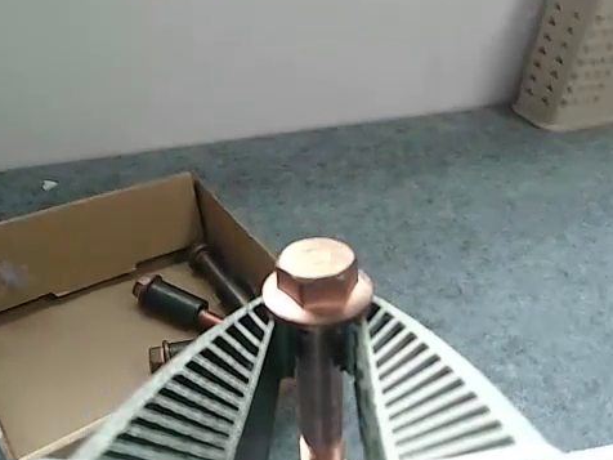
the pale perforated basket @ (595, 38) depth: 56.2cm
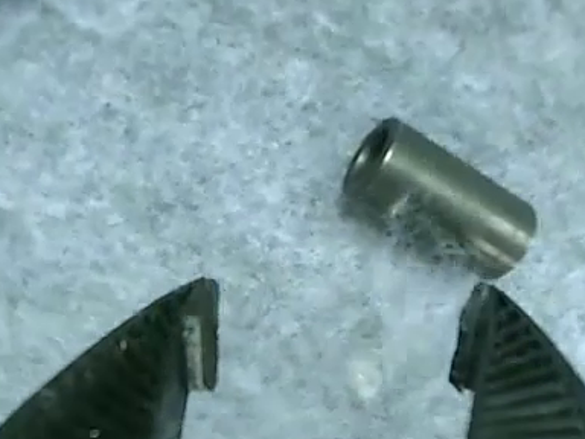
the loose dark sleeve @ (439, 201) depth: 13.0cm
